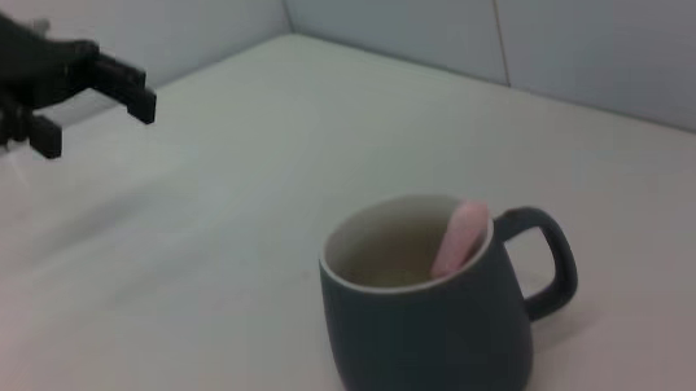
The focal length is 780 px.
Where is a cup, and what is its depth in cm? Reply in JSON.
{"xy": [432, 355], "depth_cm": 32.7}
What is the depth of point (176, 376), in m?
0.446
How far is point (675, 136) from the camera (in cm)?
53.3
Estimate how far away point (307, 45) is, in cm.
93.2
